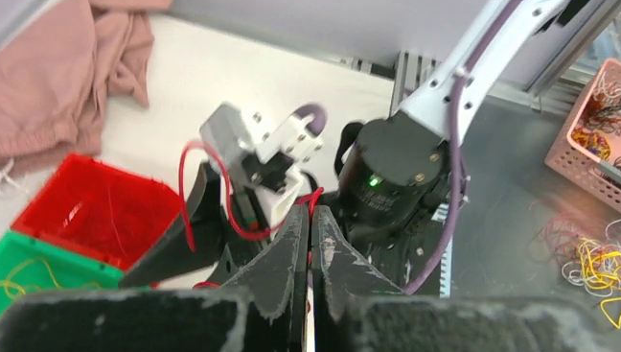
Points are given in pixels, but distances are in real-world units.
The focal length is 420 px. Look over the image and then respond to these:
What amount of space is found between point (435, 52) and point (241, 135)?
0.725m

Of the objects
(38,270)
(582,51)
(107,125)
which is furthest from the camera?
(582,51)

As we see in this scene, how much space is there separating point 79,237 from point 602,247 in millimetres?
806

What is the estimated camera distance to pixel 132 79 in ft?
2.201

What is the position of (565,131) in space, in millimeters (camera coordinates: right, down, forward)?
(452, -78, 719)

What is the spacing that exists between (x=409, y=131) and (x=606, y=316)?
1.877 ft

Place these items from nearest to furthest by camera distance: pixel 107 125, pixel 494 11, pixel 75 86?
pixel 494 11 < pixel 75 86 < pixel 107 125

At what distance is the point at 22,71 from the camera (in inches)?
25.50

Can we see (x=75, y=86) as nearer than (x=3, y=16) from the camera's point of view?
Yes

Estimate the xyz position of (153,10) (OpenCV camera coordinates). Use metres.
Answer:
(-0.301, -0.319, 0.783)

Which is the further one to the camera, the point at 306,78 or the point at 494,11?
the point at 306,78

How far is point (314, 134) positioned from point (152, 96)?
57.9 cm

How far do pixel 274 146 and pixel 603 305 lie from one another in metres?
0.662

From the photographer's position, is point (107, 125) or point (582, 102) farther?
point (582, 102)

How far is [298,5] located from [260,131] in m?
0.665

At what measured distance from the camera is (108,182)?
56.8 cm

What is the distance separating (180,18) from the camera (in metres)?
0.835

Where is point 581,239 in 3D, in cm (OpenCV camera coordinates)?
(45.5, 10.6, 69.0)

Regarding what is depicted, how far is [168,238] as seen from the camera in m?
0.297

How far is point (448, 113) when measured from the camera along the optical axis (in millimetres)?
335

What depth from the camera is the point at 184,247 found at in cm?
30.5

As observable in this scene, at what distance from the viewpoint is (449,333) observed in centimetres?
3.2

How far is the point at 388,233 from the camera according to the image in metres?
0.309
